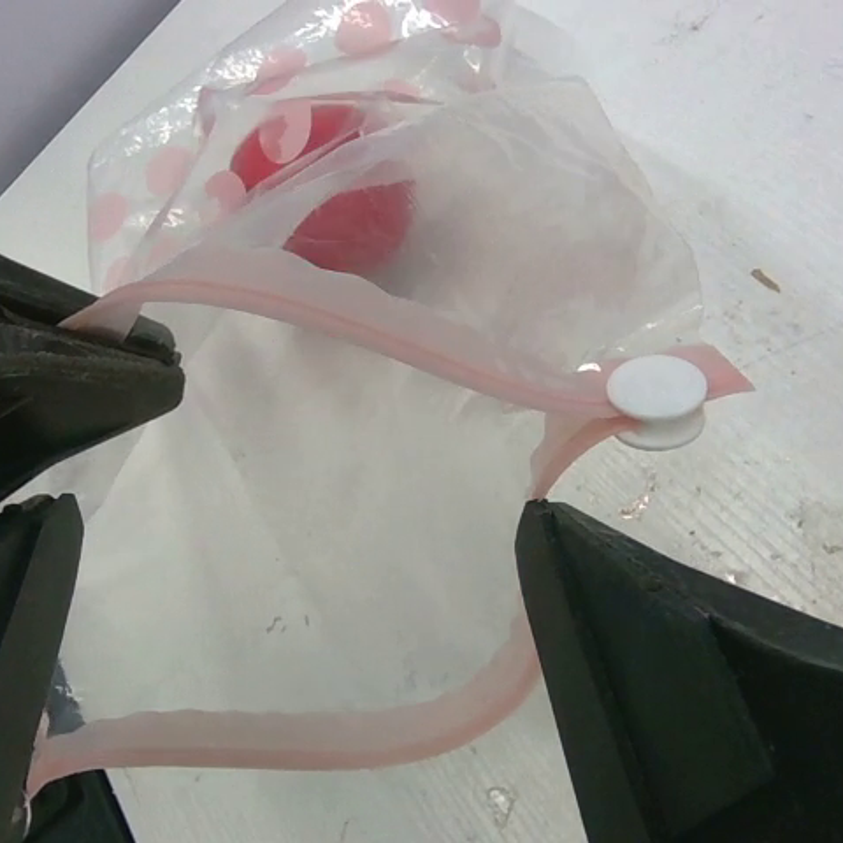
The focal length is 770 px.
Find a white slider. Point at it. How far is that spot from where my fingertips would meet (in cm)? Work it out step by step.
Where the fingertips would meet: pixel (296, 514), depth: about 14.9 cm
White slider: pixel (655, 385), depth: about 12.9 cm
Ahead = object depth - fingertip depth = 12.9 - 14.9 = -2.0 cm
Right of the fingertips: about 6.1 cm
Down from the fingertips: about -2.4 cm
Total distance = sqrt(ahead^2 + right^2 + down^2) = sqrt((-2.0)^2 + 6.1^2 + (-2.4)^2) = 6.9 cm
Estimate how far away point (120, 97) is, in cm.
49.3
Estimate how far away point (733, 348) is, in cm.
28.0
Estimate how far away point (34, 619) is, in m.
0.128
